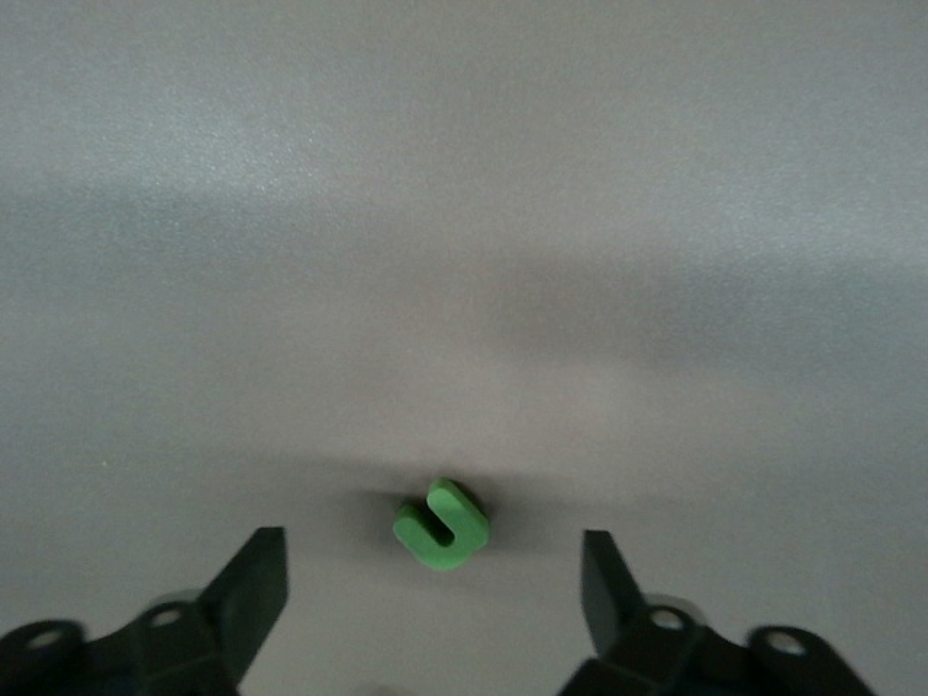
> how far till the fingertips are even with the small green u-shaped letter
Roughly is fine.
1 cm
